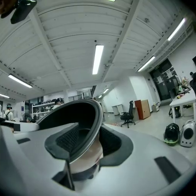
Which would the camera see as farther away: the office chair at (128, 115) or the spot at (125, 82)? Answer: spot at (125, 82)
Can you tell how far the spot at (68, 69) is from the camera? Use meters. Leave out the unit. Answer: 1.823
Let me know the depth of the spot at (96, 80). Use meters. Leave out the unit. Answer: 3.573
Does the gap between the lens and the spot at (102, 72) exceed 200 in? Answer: No
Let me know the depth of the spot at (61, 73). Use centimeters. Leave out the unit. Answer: 185.8
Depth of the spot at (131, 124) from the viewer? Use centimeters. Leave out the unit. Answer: 245.2
